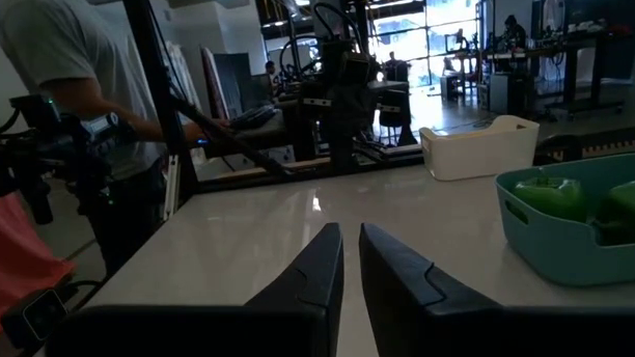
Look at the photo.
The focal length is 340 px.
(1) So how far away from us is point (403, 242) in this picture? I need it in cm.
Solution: Roughly 44.9 cm
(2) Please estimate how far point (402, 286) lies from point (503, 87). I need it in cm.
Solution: Roughly 495.6 cm
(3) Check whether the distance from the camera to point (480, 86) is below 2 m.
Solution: No
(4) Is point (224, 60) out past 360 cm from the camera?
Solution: Yes
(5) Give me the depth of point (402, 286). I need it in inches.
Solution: Roughly 2.7 in
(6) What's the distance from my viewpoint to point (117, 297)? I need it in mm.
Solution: Roughly 427 mm
